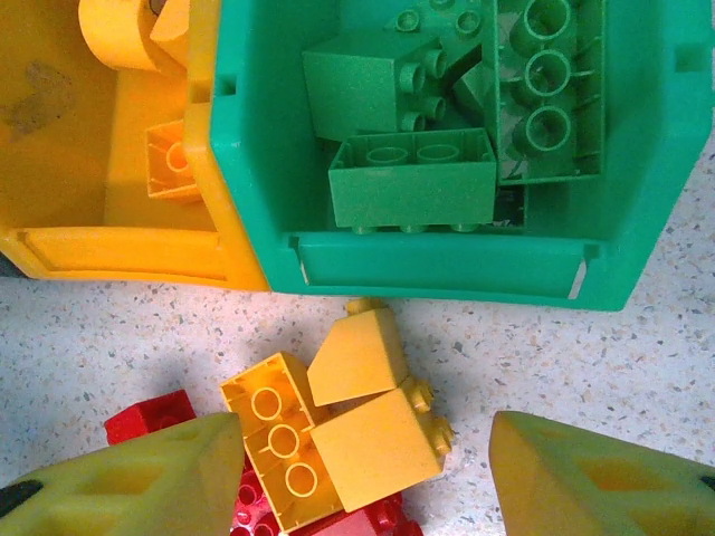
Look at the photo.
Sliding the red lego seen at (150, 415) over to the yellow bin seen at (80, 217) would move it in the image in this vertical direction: up.
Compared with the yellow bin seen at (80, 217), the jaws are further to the right in the image.
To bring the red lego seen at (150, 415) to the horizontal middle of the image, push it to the right.
